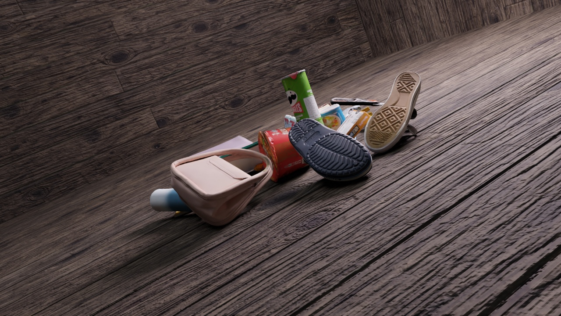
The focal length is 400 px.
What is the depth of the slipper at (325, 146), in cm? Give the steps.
Edge pixels: (288, 132), (370, 169)
Actual size parallel to the image plane ≈ 20.2 cm
Apparent size = sqrt((370 - 288)^2 + (169 - 132)^2) = 90 px
Distance = focal length * actual size / apparent size = 400 * 20.2 / 90 = 89.8 cm
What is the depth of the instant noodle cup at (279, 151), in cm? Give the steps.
Edge pixels: (268, 130), (289, 174)
Actual size parallel to the image plane ≈ 12.7 cm
Apparent size = sqrt((289 - 268)^2 + (174 - 130)^2) = 49 px
Distance = focal length * actual size / apparent size = 400 * 12.7 / 49 = 103.7 cm
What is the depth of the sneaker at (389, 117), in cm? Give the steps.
Edge pixels: (419, 75), (370, 150)
Actual size parallel to the image plane ≈ 21.8 cm
Apparent size = sqrt((419 - 370)^2 + (150 - 75)^2) = 90 px
Distance = focal length * actual size / apparent size = 400 * 21.8 / 90 = 96.9 cm
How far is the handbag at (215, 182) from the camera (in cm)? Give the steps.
Edge pixels: (170, 171), (272, 171)
Actual size parallel to the image plane ≈ 24.2 cm
Apparent size = 272 - 170 = 102 px
Distance = focal length * actual size / apparent size = 400 * 24.2 / 102 = 94.9 cm
